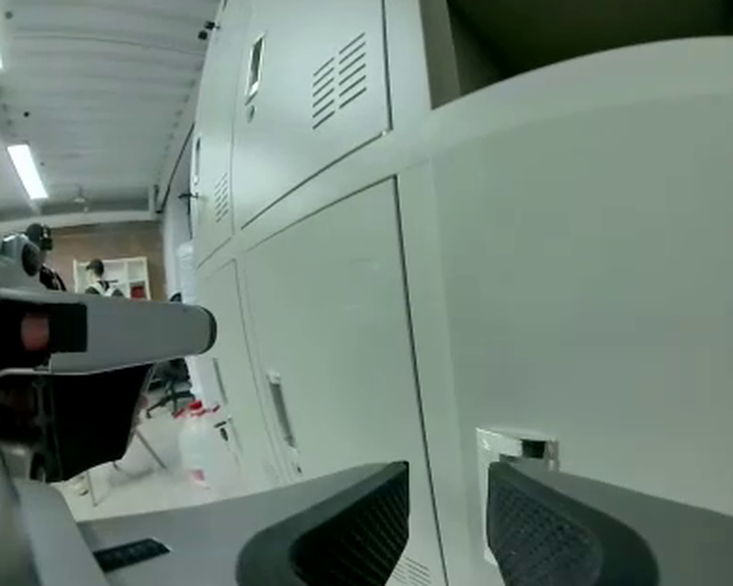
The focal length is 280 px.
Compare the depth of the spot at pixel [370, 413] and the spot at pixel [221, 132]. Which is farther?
spot at pixel [221, 132]
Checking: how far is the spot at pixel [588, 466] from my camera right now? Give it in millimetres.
93
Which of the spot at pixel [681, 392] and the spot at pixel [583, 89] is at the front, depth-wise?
spot at pixel [681, 392]
